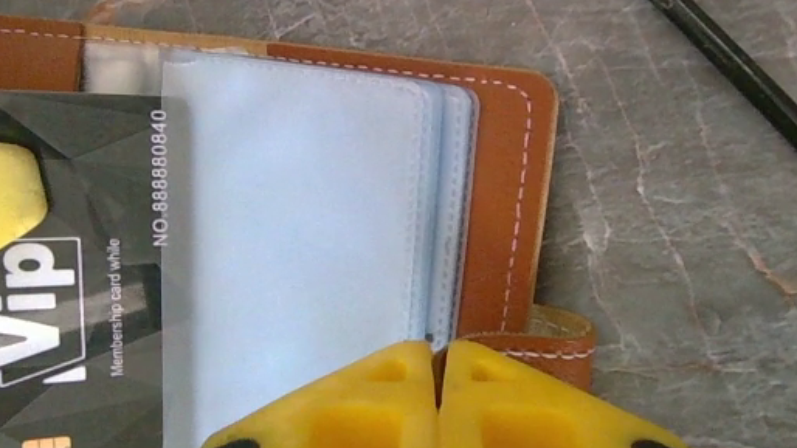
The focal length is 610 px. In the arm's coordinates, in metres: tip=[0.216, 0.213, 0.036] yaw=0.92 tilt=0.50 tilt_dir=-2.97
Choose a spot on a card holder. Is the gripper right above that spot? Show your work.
Card holder: at (503, 186)
Spot straight below the gripper: (464, 351)
Offset right in the image ~ 0.006 m
Offset up in the image ~ 0.028 m
Image right, in the arm's axes = (cos(yaw), sin(yaw)) = (cos(0.92), sin(0.92)) = (0.606, 0.796)
Image up, in the arm's axes = (-sin(yaw), cos(yaw)) = (-0.796, 0.606)
Move = offset right * image right + offset up * image up = 0.006 * (0.606, 0.796) + 0.028 * (-0.796, 0.606) = (-0.019, 0.022) m
Goal = tip + move = (0.216, 0.213) + (-0.019, 0.022) = (0.197, 0.235) m
Distance to move = sqrt((-0.019)**2 + 0.022**2) = 0.029 m
Lined up (within 0.02 m)? 0.029 >= 0.02, so no
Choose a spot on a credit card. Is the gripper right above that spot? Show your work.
Credit card: at (81, 292)
Spot straight below the gripper: (464, 351)
Offset right in the image ~ -0.069 m
Offset up in the image ~ 0.006 m
Image right, in the arm's axes = (cos(yaw), sin(yaw)) = (cos(0.92), sin(0.92)) = (0.606, 0.796)
Image up, in the arm's axes = (-sin(yaw), cos(yaw)) = (-0.796, 0.606)
Move = offset right * image right + offset up * image up = -0.069 * (0.606, 0.796) + 0.006 * (-0.796, 0.606) = (-0.047, -0.051) m
Goal = tip + move = (0.216, 0.213) + (-0.047, -0.051) = (0.169, 0.162) m
Distance to move = sqrt((-0.047)**2 + (-0.051)**2) = 0.069 m
Lined up (within 0.02 m)? 0.069 >= 0.02, so no
